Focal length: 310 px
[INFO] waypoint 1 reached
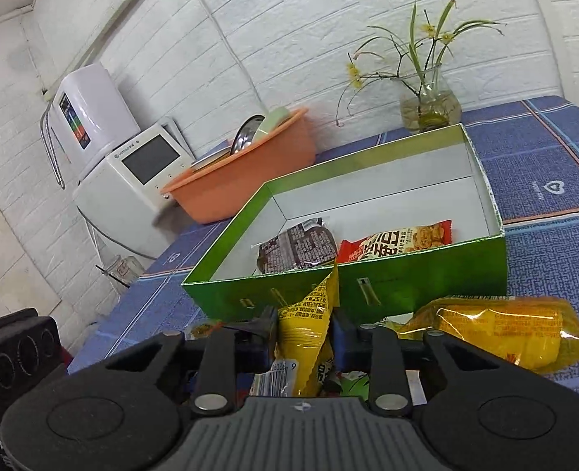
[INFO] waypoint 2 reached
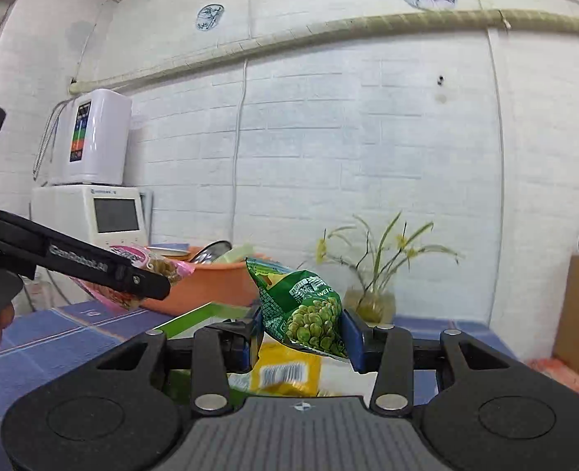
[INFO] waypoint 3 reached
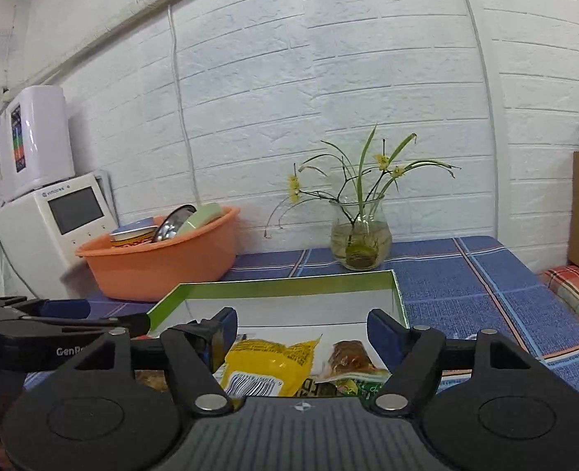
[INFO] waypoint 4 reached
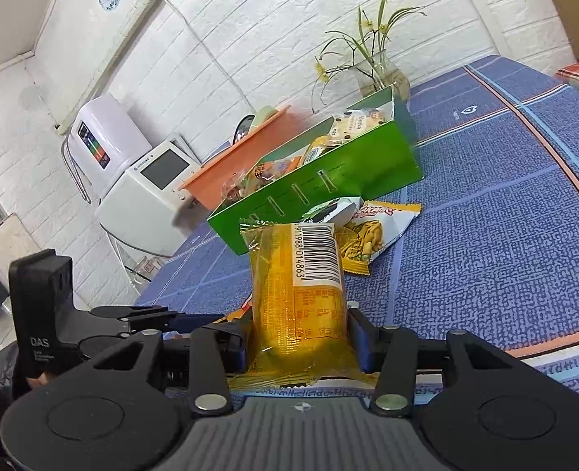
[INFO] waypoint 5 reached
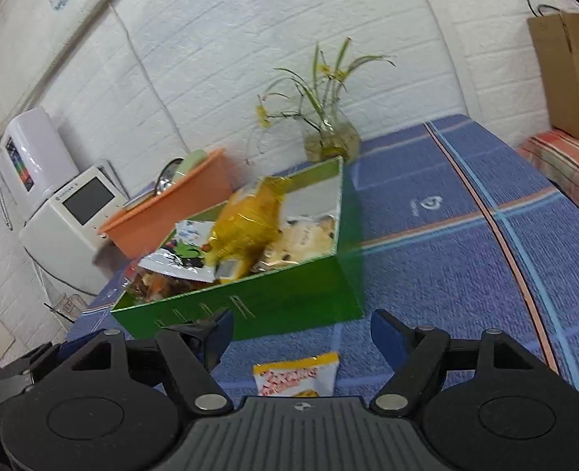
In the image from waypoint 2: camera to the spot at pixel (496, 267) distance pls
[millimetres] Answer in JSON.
{"value_mm": 589}
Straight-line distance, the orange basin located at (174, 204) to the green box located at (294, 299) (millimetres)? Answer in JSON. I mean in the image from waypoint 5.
{"value_mm": 391}
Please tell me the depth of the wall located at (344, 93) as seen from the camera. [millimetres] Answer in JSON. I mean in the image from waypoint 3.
{"value_mm": 555}
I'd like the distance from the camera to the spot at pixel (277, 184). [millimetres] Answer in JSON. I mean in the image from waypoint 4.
{"value_mm": 345}
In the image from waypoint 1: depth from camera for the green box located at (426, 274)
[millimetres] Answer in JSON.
{"value_mm": 174}
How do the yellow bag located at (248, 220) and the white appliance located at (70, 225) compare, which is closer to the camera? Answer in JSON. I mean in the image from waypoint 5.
{"value": "yellow bag"}
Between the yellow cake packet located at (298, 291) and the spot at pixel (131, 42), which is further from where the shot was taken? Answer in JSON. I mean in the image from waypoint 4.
{"value": "spot at pixel (131, 42)"}
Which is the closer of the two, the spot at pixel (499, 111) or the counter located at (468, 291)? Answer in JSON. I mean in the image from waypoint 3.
{"value": "counter located at (468, 291)"}
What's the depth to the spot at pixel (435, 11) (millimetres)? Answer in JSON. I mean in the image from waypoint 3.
{"value_mm": 445}
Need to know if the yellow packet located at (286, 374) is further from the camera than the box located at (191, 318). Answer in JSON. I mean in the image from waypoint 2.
{"value": false}
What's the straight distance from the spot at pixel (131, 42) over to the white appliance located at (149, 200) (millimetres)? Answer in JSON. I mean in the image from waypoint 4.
{"value_mm": 566}
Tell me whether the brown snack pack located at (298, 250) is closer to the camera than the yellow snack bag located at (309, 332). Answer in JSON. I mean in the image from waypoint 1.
{"value": false}
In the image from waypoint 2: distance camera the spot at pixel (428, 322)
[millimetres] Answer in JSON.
{"value_mm": 609}
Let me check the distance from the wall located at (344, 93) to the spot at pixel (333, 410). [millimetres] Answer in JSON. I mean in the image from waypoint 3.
{"value_mm": 600}
